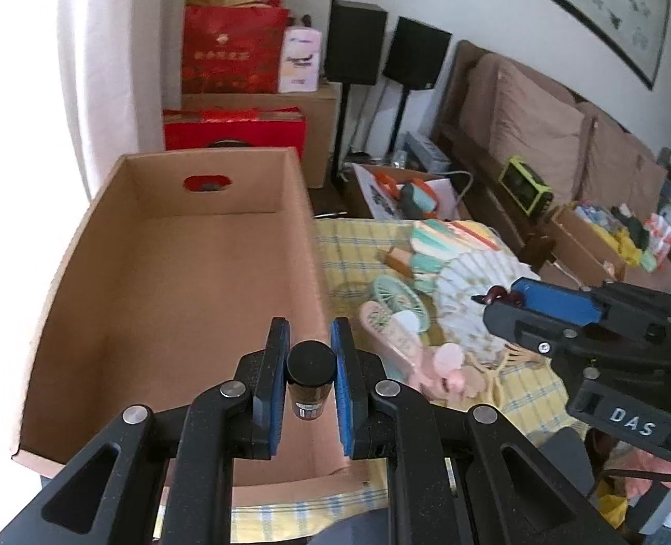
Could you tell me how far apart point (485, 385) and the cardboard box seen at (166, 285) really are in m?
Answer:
Approx. 0.389 metres.
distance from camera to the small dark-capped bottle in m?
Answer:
Approx. 0.093 metres.
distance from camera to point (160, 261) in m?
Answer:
Approx. 0.366 metres.
